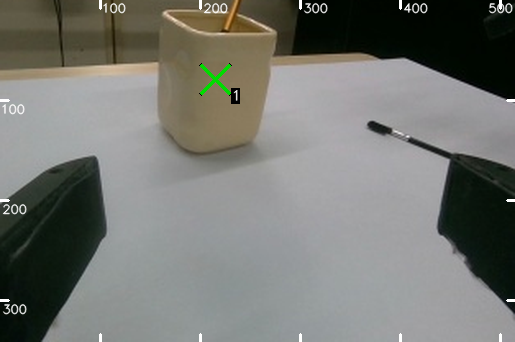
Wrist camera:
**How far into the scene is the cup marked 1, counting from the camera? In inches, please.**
11.0 inches or so.

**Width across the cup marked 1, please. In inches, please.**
I'd say 3.8 inches.

